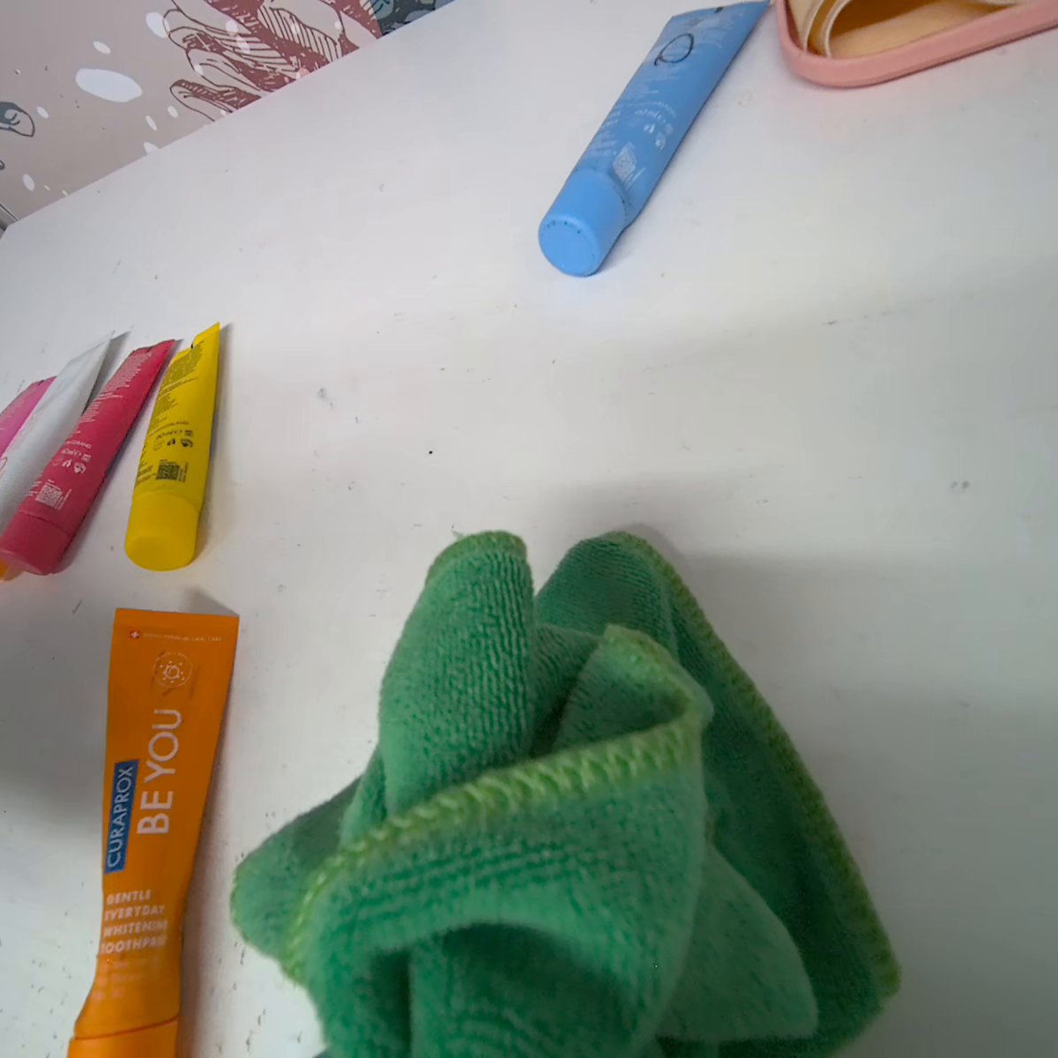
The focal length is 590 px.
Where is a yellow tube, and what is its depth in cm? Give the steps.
Pixel: (161, 534)
Edge pixels: (144, 441), (210, 451)
Span in pixels = √((210 − 144)² + (451 − 441)²) = 67 px
Real span ≈ 2.9 cm
Depth = focal length × real span ÷ span in pixels = 590 × 2.9 ÷ 67 = 25.5 cm
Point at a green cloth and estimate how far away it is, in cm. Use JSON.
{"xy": [572, 879], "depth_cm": 6.1}
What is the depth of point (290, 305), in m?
0.275
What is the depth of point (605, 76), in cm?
23.0
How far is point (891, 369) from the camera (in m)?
0.151
